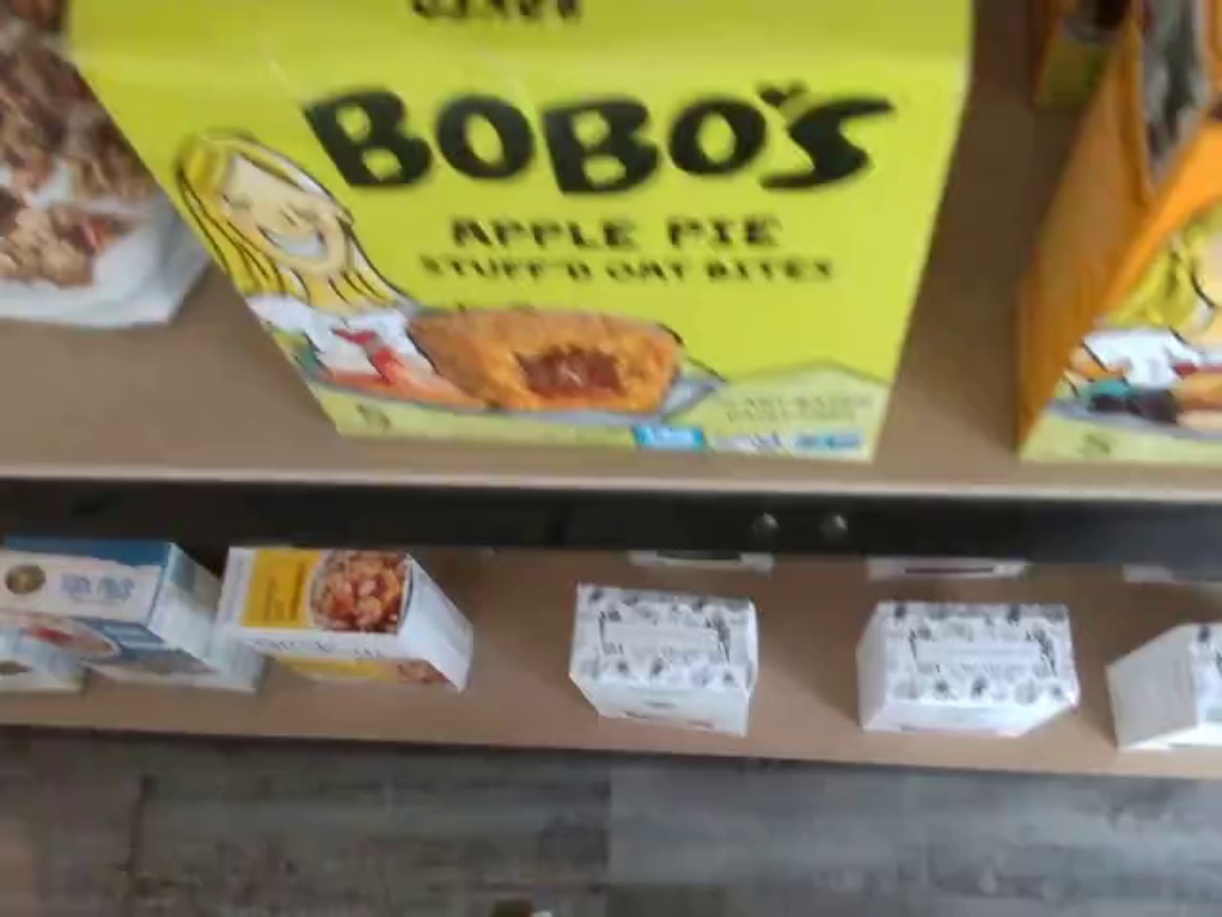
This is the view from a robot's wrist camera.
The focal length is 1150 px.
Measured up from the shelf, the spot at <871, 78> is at 6 in.
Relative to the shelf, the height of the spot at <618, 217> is 4 in.
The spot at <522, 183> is 5 in above the shelf.
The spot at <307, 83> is 6 in above the shelf.
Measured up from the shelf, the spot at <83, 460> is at 0 in.
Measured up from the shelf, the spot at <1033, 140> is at 0 in.
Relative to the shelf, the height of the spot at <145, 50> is 6 in.
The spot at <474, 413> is 1 in above the shelf.
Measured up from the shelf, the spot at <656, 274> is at 4 in.
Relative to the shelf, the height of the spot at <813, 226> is 4 in.
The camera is 12 in above the shelf.
